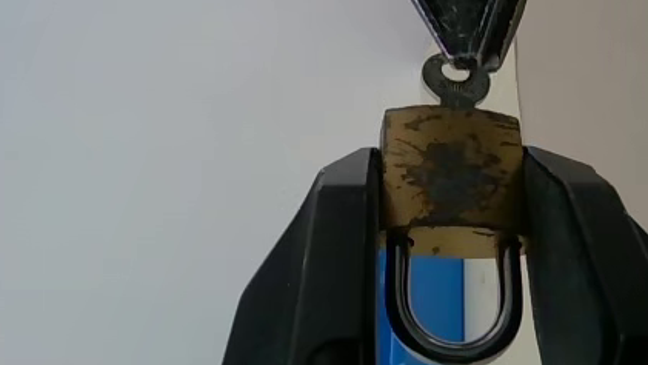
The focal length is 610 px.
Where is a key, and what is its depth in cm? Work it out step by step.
Pixel: (457, 88)
Edges: (422, 72), (485, 96)
Apparent size = √((485 − 422)² + (96 − 72)²) = 67 px
Real size ≈ 1.1 cm
Depth = focal length × real size / apparent size = 610 × 1.1 / 67 = 10.0 cm
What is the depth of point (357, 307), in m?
0.06
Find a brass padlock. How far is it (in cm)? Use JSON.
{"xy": [448, 171], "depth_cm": 8.8}
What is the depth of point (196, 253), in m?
0.67
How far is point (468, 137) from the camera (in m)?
0.09
